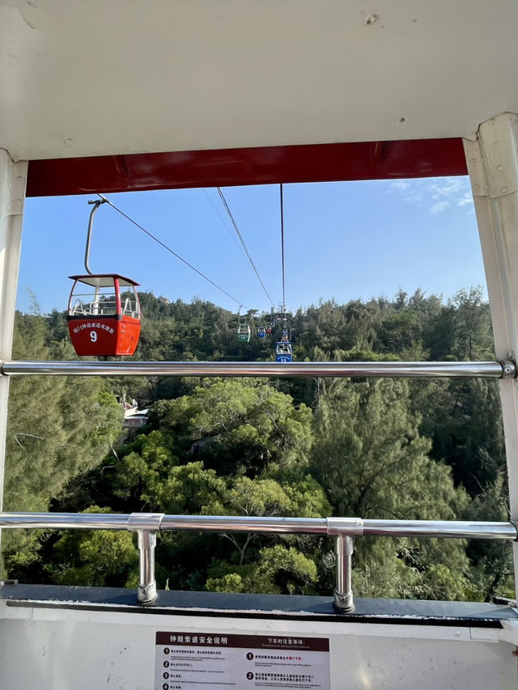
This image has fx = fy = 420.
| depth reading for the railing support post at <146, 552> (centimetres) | 86 |
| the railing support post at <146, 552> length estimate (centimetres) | 18 |
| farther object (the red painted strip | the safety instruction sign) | red painted strip |
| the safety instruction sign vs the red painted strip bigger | red painted strip |
